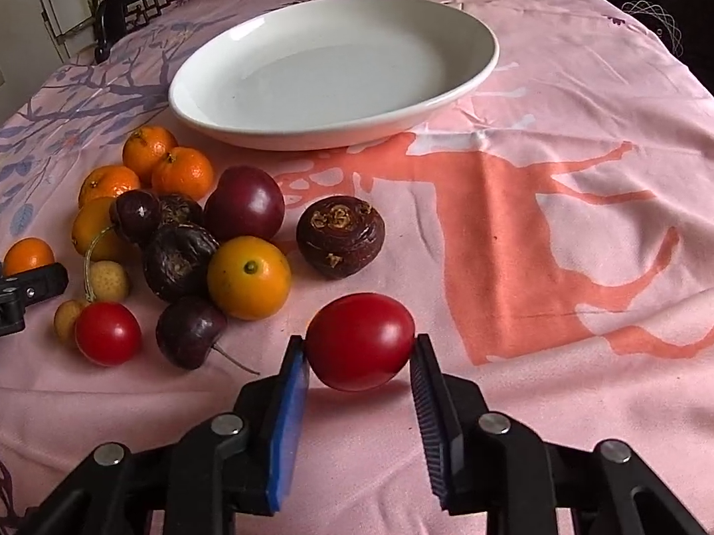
Using only one horizontal arrow key, which one, left or right, walks a crosshair from the orange at x=248, y=276 onto the red tomato at x=358, y=339? right
With zero at the image's left edge, would a horizontal ruler reading at the orange at x=248, y=276 exceed one at the red tomato at x=358, y=339? no
